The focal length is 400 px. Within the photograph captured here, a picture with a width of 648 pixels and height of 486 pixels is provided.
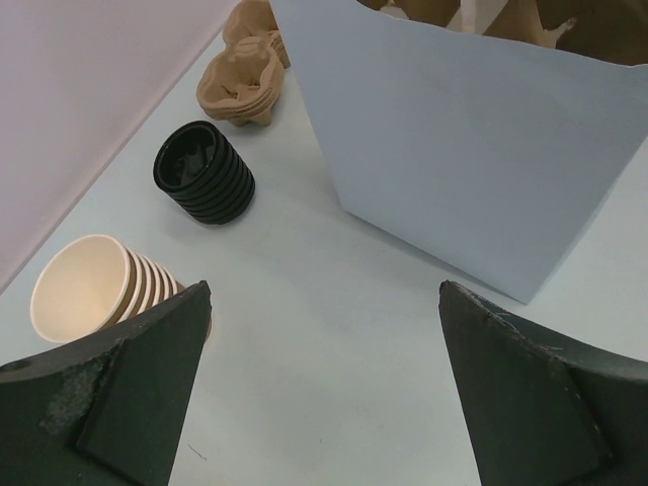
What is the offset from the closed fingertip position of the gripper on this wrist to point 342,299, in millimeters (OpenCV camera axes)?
(17, 36, 252)

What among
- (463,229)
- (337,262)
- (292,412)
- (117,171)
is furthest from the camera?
(117,171)

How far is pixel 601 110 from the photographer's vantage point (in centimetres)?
14.8

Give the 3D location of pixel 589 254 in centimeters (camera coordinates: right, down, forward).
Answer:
(23.8, 0.8, 35.6)

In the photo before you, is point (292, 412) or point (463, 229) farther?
point (292, 412)

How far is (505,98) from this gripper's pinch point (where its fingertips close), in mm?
113

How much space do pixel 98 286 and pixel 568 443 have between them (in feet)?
1.126

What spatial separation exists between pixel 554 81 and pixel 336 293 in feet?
0.954

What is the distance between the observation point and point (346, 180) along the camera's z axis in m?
0.350

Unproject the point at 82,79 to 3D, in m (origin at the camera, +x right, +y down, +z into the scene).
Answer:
(-0.341, -0.232, 0.545)

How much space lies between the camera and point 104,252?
322 mm

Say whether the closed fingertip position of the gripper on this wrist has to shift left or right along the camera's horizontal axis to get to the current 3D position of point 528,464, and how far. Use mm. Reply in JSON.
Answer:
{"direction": "right", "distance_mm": 46}

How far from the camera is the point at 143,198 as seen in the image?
0.542 m

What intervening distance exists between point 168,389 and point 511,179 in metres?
0.192

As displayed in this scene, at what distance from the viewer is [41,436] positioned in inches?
2.46

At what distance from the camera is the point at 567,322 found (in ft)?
1.106

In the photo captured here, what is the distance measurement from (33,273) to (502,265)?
1.935ft

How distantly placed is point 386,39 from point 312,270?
0.277m

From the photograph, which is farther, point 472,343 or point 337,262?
point 337,262

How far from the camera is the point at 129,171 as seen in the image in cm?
57.4

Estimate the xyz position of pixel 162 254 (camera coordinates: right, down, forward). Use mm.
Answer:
(-205, 11, 489)

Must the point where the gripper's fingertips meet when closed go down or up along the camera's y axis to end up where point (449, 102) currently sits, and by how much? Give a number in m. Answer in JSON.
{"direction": "up", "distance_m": 0.086}

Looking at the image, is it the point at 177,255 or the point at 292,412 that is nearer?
the point at 292,412

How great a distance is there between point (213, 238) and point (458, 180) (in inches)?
12.70

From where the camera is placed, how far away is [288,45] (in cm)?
23.1

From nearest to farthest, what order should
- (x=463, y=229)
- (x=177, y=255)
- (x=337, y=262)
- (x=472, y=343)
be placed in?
1. (x=472, y=343)
2. (x=463, y=229)
3. (x=337, y=262)
4. (x=177, y=255)

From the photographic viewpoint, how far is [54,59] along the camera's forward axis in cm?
50.9
